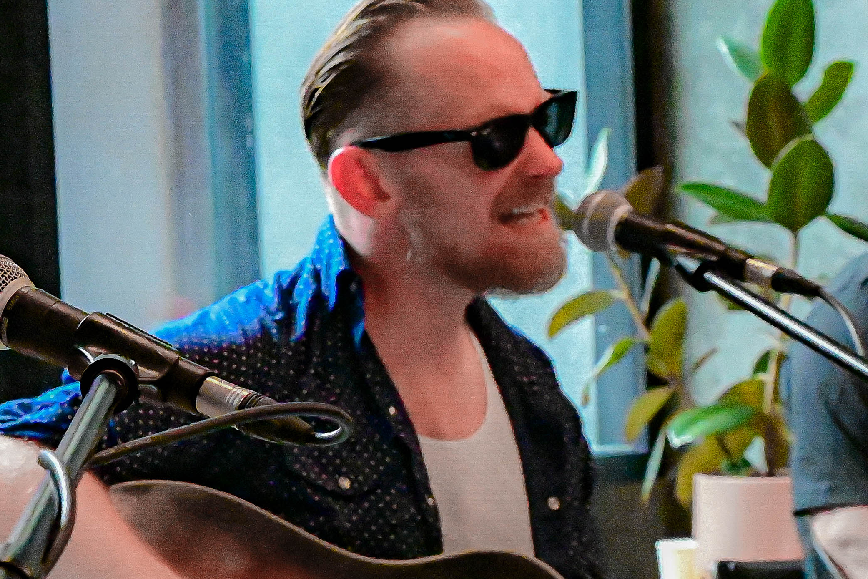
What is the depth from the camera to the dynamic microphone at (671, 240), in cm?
179.3
